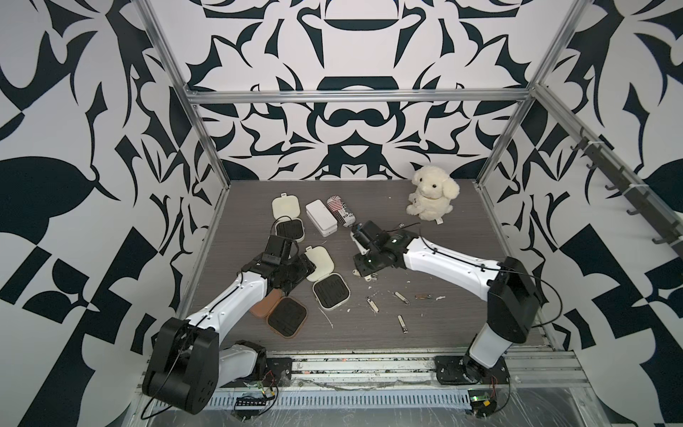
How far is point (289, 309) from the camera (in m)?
0.86
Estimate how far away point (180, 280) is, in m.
0.94
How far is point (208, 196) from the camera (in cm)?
112.2
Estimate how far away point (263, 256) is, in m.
0.69
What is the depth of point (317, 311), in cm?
86.4
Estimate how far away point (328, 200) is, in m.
1.13
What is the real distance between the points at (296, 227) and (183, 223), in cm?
39.8
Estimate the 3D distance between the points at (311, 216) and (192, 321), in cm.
63.9
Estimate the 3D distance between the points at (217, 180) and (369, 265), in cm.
86.3
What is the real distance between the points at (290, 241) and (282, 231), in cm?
34.6
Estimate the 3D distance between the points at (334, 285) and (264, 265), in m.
0.34
